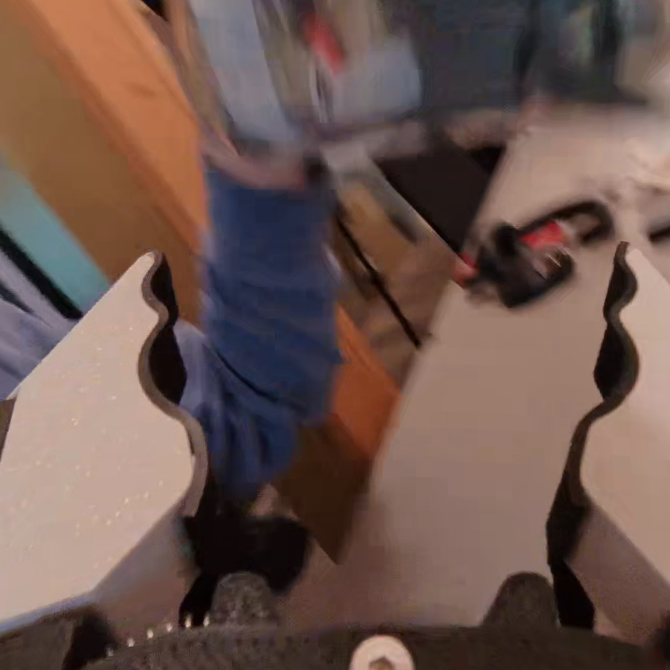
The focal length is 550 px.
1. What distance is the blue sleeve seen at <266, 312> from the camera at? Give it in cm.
Around 40.0 centimeters.
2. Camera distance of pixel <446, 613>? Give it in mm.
Around 354 millimeters.
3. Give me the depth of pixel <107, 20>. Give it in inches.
Around 25.7 inches.
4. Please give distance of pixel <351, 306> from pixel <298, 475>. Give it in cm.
Around 275.3 centimeters.
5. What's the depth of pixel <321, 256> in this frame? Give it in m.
Around 0.396 meters.
